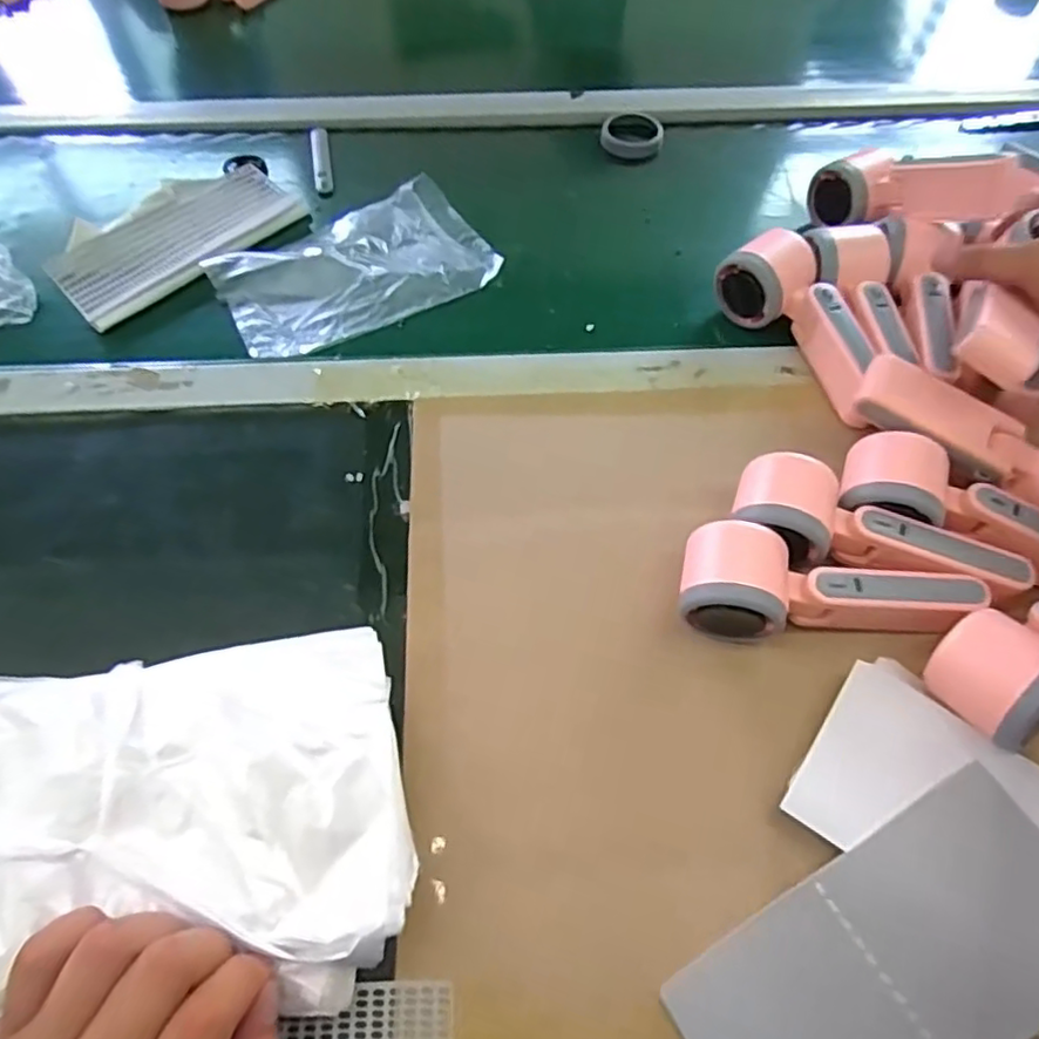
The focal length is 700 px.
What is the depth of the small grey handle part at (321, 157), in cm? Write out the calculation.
Edges: (318, 127), (325, 196)
Actual size ≈ 6.3 cm
Size in pixels = √((325 - 318)² + (196 - 127)²) = 69 px
Distance from the camera = focal length · actual size / size in pixels = 700 · 6.3 / 69 = 63.9 cm
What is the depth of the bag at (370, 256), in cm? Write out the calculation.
Edges: (234, 326), (475, 231)
Actual size ≈ 21.1 cm
Size in pixels = √((475 - 234)² + (326 - 231)²) = 259 px
Distance from the camera = focal length · actual size / size in pixels = 700 · 21.1 / 259 = 57.0 cm
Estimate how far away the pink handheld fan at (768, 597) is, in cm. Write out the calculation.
Edges: (685, 544), (991, 605)
Actual size ≈ 17.9 cm
Size in pixels = √((991 - 685)² + (605 - 544)²) = 312 px
Distance from the camera = focal length · actual size / size in pixels = 700 · 17.9 / 312 = 40.2 cm
